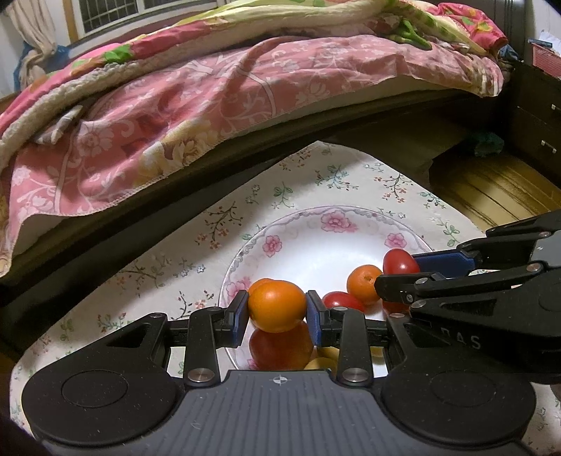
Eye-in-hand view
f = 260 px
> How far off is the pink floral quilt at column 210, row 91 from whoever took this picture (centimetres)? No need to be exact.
22 cm from the camera.
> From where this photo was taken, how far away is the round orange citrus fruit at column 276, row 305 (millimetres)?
I'd say 131 mm.
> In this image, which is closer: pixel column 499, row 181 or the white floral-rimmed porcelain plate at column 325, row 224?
Closer: the white floral-rimmed porcelain plate at column 325, row 224
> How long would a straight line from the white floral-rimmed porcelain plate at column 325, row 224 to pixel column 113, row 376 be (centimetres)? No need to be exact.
About 22 cm.
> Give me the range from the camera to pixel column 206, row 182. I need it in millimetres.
That's 264 mm.
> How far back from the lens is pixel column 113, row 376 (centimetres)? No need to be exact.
The camera is 5 cm from pixel column 113, row 376.
